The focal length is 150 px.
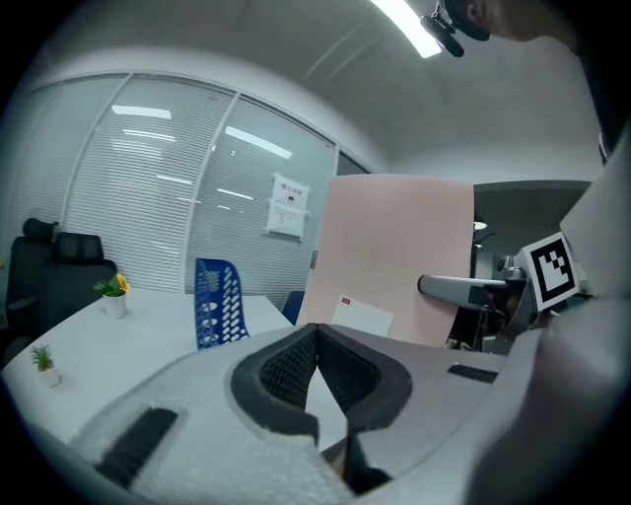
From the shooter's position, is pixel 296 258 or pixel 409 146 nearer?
pixel 296 258

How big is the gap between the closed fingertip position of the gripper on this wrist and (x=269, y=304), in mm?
936

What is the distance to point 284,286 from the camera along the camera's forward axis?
3.986 feet

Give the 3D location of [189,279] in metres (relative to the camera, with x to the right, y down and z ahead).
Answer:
(-0.840, 0.183, 0.805)

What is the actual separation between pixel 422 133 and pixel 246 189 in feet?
8.94

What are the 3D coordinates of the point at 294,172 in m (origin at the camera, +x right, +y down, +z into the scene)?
(-0.195, -0.708, 1.215)

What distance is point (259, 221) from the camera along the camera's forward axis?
1.07m

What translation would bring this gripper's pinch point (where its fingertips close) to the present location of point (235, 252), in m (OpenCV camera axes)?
(-0.586, -0.054, 0.872)

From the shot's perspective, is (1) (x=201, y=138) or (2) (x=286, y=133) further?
(2) (x=286, y=133)

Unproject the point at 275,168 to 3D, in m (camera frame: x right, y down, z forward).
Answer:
(-0.338, -0.696, 1.114)

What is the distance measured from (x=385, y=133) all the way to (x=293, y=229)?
8.467 feet

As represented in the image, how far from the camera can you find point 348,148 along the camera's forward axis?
5.268ft

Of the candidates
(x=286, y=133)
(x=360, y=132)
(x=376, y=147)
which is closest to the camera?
(x=286, y=133)

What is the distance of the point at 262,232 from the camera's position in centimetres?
109.1

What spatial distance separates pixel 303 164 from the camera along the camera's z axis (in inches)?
49.66

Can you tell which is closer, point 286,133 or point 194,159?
point 194,159

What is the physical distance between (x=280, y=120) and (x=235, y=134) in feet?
1.55

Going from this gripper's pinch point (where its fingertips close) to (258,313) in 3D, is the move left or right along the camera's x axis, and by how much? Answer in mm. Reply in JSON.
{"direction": "left", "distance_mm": 332}

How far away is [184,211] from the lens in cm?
76.5

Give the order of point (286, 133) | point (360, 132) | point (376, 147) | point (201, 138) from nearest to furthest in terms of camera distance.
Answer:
1. point (201, 138)
2. point (286, 133)
3. point (360, 132)
4. point (376, 147)

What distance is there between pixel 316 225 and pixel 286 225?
1.019 feet

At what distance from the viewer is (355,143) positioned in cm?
167.7

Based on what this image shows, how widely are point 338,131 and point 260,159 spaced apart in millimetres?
1114

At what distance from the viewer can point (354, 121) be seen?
1.67m

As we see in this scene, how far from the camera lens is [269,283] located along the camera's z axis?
3.741 ft

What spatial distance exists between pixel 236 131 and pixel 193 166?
1.430 feet

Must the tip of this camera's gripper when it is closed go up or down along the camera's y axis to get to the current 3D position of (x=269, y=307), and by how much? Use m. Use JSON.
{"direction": "down", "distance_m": 0.298}
